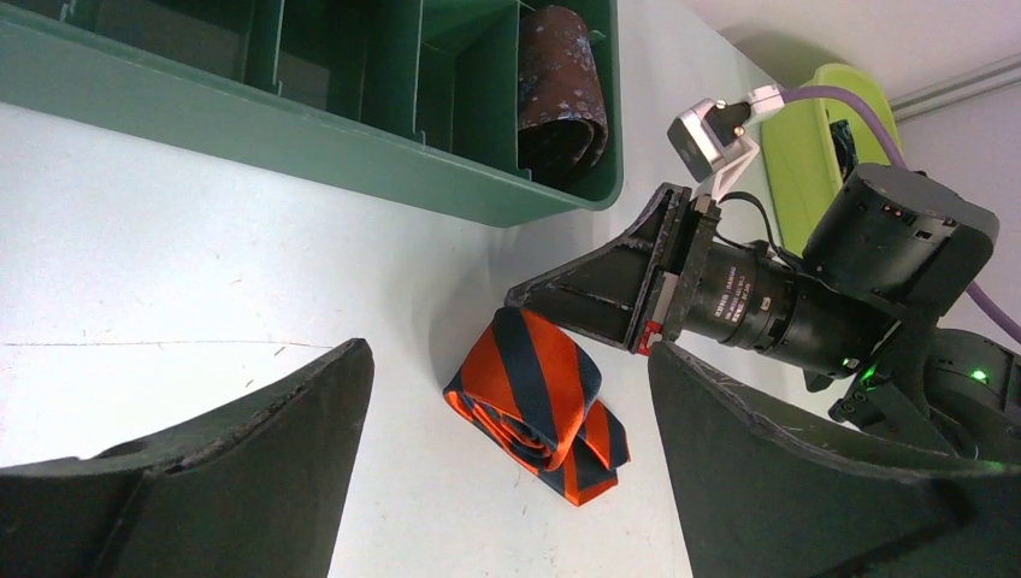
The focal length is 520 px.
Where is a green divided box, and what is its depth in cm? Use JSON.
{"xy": [346, 93], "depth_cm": 28.6}
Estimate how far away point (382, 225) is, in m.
0.289
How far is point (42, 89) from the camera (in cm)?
18.1
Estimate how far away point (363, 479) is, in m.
0.261
